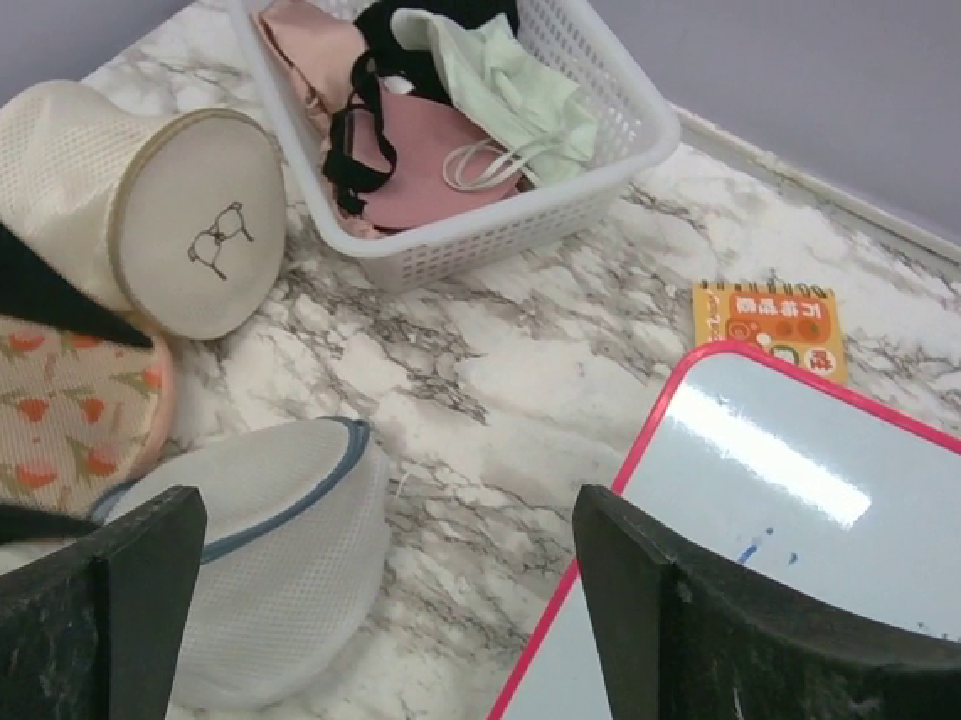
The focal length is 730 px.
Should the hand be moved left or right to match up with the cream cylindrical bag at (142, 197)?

Left.

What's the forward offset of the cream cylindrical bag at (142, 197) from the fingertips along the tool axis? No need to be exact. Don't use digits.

Thirty-two centimetres.

